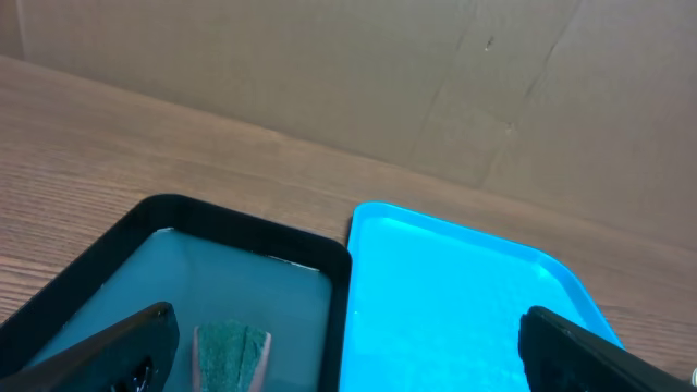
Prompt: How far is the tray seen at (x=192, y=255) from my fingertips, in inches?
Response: approx. 10.0 in

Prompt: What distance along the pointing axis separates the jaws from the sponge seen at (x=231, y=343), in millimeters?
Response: approx. 92 mm

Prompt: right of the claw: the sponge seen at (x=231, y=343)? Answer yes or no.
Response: no

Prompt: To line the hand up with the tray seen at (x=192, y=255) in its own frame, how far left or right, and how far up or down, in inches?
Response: left: 5.4 in, down: 4.3 in

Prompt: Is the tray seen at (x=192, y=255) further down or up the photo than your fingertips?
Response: up

